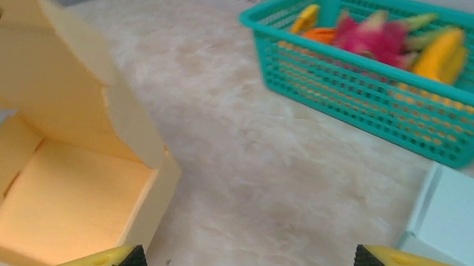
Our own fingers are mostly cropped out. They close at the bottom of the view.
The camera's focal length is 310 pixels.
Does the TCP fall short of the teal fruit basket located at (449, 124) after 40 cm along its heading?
no
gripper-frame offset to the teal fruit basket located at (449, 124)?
right 20.5 cm, down 4.8 cm, forward 22.3 cm
